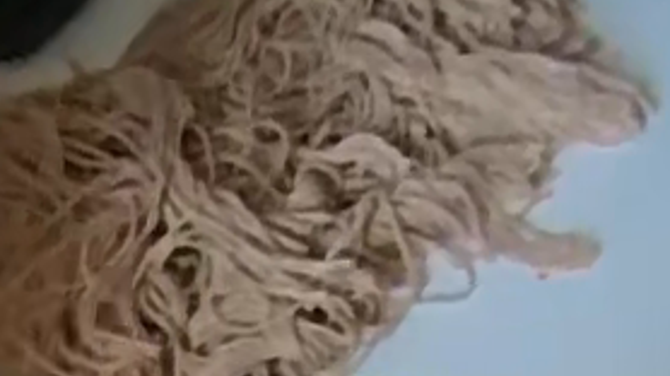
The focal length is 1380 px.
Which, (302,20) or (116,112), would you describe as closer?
(116,112)

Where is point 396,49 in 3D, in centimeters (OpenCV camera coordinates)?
(2.9, -6.6, 66.0)

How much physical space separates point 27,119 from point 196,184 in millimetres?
82

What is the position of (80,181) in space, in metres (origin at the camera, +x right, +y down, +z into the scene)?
(-0.104, -0.002, 0.564)

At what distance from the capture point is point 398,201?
1.907ft

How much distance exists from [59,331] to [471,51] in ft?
0.845

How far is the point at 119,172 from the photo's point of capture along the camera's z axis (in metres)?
0.568

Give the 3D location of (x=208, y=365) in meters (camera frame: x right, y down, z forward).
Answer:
(-0.048, 0.067, 0.518)

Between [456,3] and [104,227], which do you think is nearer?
[104,227]

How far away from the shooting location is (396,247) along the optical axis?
0.574 meters

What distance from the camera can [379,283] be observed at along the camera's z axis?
0.563 metres

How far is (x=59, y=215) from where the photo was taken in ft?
1.816

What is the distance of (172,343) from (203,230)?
0.152ft

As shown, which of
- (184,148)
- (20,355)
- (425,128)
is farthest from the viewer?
(425,128)

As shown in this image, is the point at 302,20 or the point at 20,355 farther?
the point at 302,20

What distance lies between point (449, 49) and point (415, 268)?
136mm

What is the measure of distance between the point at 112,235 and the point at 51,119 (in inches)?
2.77

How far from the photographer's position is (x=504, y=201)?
1.987ft

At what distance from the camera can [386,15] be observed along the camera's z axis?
0.685 m

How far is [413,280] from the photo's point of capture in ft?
1.866

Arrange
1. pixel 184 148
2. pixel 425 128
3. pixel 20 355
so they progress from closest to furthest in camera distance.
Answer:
pixel 20 355 < pixel 184 148 < pixel 425 128

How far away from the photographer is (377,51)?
2.162 feet
